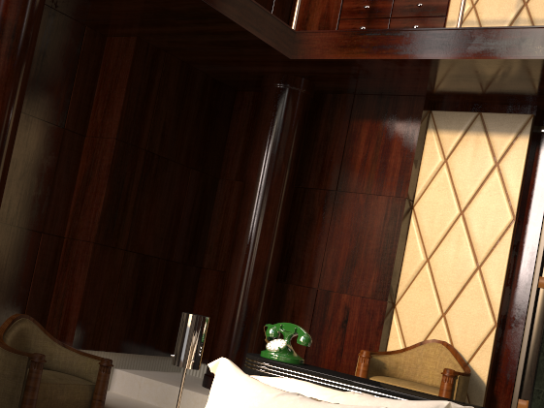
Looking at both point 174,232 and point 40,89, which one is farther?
point 174,232

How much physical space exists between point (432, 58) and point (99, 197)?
6.45ft

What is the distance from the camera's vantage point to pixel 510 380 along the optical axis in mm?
4761

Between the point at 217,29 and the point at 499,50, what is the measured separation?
4.67 feet

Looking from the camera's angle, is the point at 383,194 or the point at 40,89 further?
the point at 383,194

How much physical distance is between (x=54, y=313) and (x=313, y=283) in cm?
156

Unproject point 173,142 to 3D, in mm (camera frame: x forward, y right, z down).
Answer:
(5310, -614, -378)

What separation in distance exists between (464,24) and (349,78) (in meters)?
0.77

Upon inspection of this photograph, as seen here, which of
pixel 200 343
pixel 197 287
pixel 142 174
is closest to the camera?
pixel 200 343

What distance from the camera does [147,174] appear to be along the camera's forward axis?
16.9 ft

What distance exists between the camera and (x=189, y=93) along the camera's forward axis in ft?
17.7

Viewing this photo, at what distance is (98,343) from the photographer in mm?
4926

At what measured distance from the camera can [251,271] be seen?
16.6 feet

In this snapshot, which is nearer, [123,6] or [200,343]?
[200,343]

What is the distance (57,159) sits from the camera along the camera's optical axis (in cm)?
484

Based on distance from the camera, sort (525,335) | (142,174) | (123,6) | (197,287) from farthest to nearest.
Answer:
1. (197,287)
2. (142,174)
3. (525,335)
4. (123,6)

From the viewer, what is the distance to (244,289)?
505 centimetres

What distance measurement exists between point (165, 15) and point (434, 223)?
1.93 m

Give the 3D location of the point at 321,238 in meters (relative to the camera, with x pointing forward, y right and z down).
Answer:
(5.28, 0.30, 0.21)

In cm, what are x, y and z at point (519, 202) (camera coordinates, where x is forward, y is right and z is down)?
(482, 135, -1)

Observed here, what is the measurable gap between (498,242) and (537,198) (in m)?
0.34

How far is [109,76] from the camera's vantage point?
197 inches

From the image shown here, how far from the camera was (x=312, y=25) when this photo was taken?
5792mm
